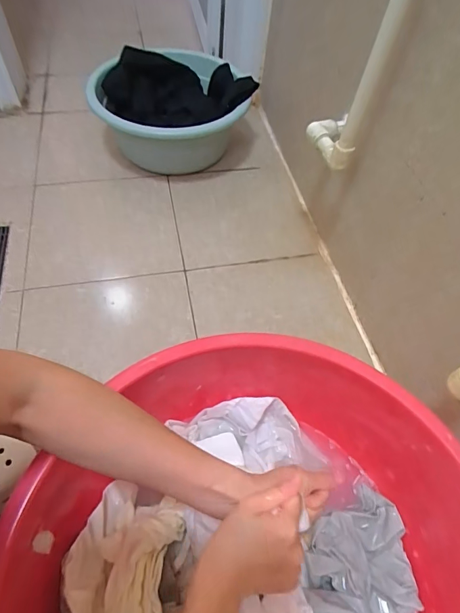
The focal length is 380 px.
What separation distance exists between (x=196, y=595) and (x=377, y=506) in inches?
12.79

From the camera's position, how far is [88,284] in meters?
0.751

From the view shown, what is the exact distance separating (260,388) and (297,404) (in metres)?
0.064

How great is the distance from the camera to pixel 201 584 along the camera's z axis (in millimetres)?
306

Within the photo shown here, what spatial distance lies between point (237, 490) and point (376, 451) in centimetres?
24.7

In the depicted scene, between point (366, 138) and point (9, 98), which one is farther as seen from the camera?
point (9, 98)

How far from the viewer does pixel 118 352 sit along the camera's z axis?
69.0cm

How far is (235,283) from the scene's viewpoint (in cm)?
76.8

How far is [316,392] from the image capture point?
1.739 feet

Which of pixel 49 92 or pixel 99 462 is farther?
pixel 49 92

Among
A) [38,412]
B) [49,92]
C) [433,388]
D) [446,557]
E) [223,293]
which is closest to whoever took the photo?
[38,412]

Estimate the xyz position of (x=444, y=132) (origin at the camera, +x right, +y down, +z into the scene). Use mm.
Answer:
(271, -219, 477)

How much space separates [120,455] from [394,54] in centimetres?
61.1

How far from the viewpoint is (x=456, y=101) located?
45.2cm

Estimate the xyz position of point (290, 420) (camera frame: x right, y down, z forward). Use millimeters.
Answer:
(92, 174, 577)

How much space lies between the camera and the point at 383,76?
545mm

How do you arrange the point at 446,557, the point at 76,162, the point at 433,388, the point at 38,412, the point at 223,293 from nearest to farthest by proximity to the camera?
the point at 38,412 < the point at 446,557 < the point at 433,388 < the point at 223,293 < the point at 76,162

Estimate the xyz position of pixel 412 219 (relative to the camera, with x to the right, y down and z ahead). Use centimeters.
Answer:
(26.5, -12.6, 55.0)

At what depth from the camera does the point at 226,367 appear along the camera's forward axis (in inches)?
19.96

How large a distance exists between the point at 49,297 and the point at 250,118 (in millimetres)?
790

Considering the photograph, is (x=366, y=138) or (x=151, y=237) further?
(x=151, y=237)

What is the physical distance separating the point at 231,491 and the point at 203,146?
0.732m

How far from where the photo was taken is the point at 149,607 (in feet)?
1.261
